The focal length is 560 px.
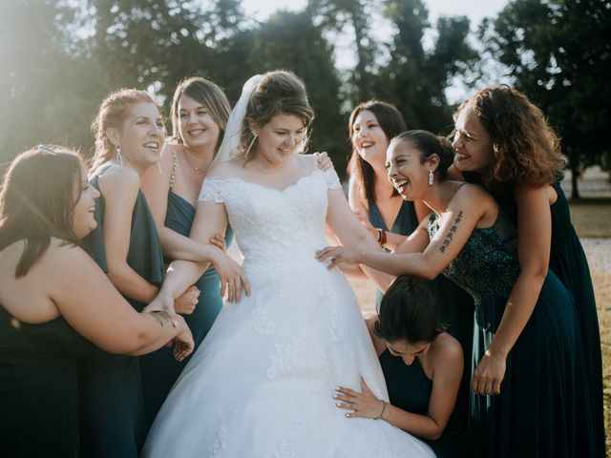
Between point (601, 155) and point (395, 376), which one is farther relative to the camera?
point (601, 155)

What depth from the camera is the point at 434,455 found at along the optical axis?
3.29m

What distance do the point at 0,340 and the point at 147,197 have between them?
1663 mm

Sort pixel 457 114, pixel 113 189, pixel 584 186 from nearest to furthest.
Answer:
pixel 113 189, pixel 457 114, pixel 584 186

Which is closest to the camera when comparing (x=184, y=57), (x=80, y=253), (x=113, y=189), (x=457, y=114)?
(x=80, y=253)

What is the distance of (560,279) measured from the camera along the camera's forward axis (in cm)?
358

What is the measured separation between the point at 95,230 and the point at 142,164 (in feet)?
3.07

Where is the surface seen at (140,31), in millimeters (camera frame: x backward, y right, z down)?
(-28750, -8458, -10174)

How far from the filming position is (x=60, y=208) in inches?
101

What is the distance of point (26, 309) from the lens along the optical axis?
7.93 feet

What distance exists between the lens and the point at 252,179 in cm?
378

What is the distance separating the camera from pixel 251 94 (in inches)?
148

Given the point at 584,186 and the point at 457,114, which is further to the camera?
the point at 584,186

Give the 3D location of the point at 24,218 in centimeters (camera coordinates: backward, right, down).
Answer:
(-249, -125, -5)

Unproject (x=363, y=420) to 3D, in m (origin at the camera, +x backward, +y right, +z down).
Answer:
(-3.18, 0.33, 1.09)

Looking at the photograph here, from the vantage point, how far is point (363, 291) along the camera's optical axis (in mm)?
12219

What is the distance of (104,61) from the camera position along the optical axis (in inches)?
1121

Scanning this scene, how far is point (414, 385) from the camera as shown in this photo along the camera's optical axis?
11.6 ft

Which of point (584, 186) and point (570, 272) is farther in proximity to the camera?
point (584, 186)

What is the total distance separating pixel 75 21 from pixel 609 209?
29.8 meters

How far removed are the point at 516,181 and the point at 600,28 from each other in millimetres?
31085

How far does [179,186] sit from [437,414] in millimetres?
2397

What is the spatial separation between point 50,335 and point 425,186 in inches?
94.4
